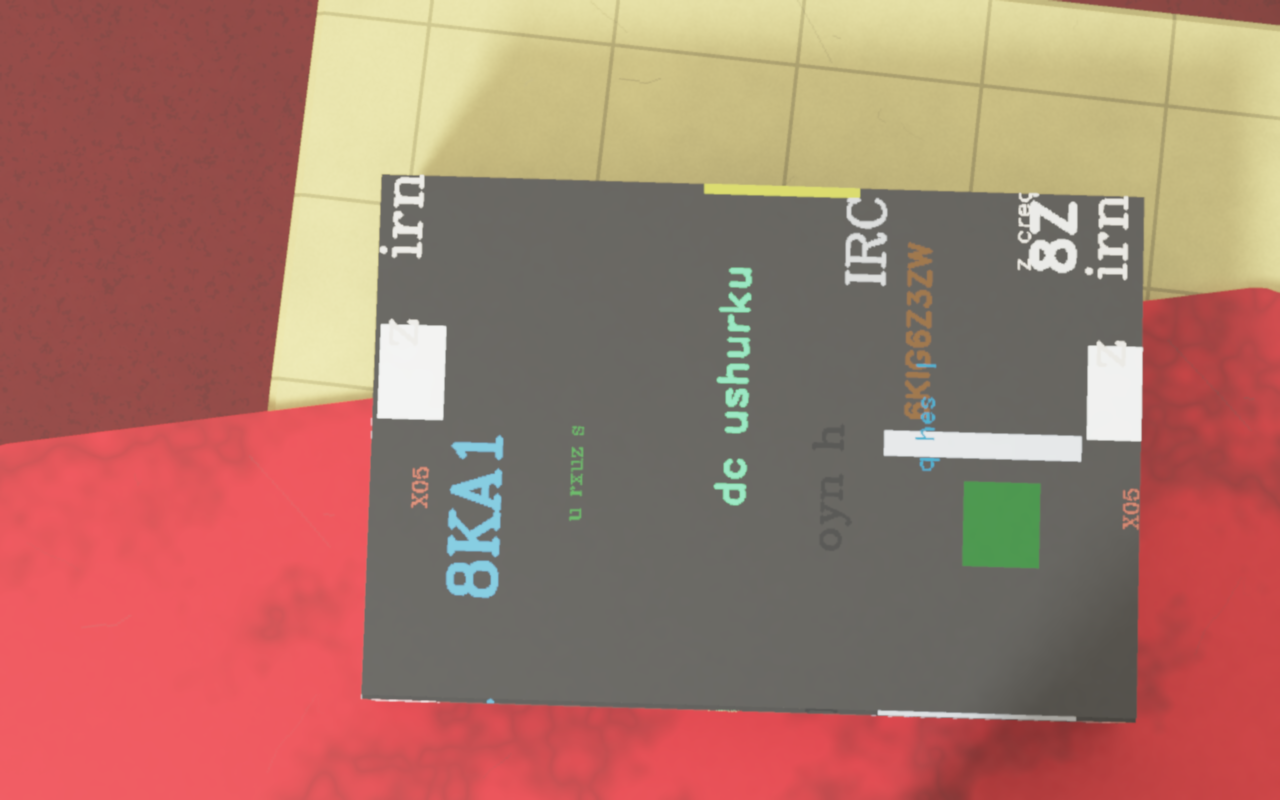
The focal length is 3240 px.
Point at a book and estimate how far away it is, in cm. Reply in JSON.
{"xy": [755, 449], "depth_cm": 77.2}
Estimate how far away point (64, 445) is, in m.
0.805
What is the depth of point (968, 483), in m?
0.771
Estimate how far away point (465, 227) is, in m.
0.777
